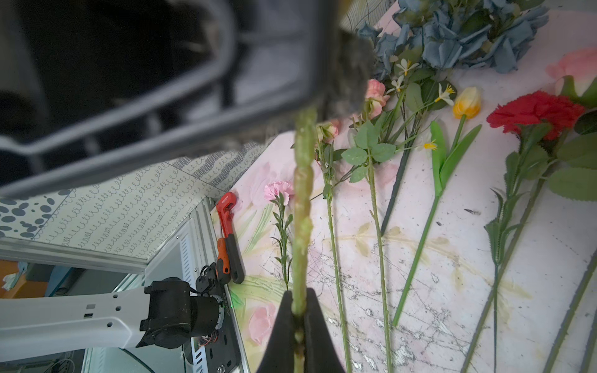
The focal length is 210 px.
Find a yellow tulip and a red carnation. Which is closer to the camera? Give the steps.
Yellow tulip: pixel (466, 103), depth ≈ 29.2 cm
Red carnation: pixel (532, 112), depth ≈ 23.1 cm
Depths: 23.1 < 29.2
Answer: red carnation
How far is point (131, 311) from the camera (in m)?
0.29
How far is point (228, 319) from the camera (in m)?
0.40
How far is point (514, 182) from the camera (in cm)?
23.8
